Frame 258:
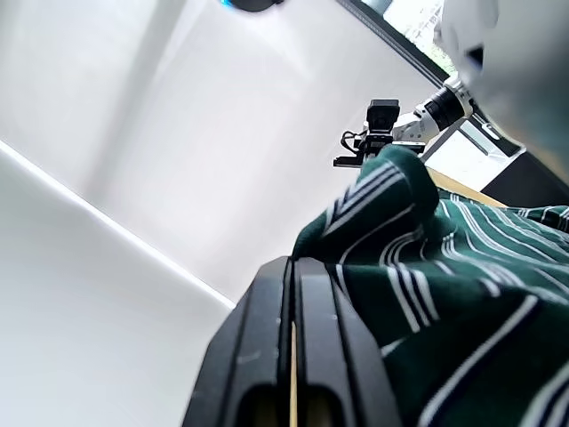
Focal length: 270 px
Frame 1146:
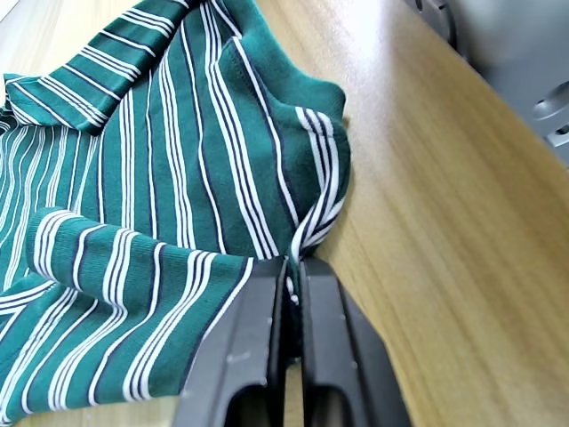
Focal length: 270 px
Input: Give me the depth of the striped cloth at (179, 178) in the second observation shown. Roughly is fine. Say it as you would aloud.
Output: one hundred thirty millimetres
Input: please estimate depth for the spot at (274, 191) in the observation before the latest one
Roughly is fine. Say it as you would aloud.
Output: nine hundred ninety-nine millimetres
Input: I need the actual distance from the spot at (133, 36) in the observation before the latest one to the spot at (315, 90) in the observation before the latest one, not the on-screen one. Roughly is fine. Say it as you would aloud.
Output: six hundred fifteen millimetres
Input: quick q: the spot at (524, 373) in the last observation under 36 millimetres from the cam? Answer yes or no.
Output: no
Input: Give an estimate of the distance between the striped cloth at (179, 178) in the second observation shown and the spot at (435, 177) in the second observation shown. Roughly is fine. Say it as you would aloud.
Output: one hundred ten millimetres
